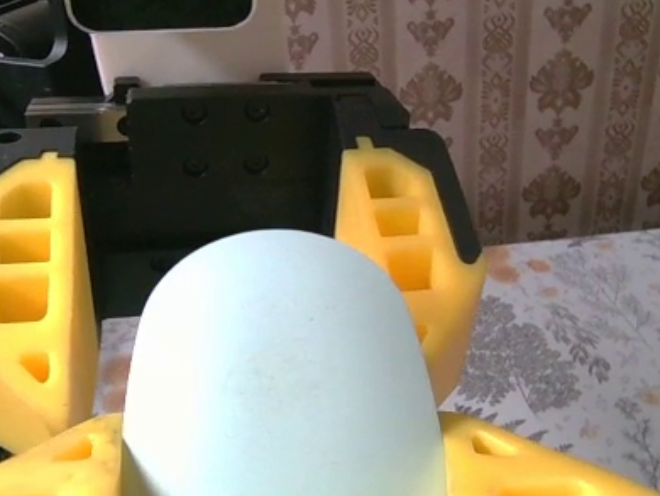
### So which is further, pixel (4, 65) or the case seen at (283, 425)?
Pixel (4, 65)

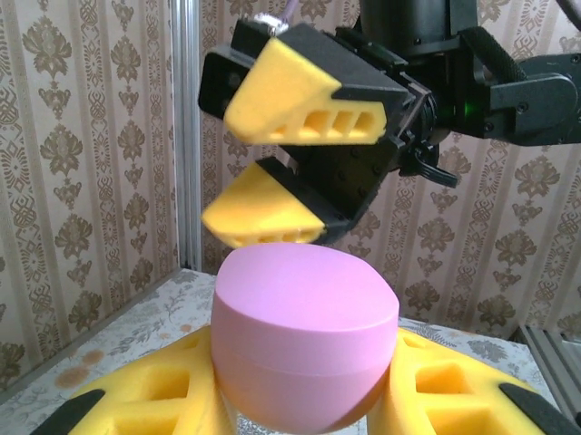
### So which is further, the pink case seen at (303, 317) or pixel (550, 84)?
Pixel (550, 84)

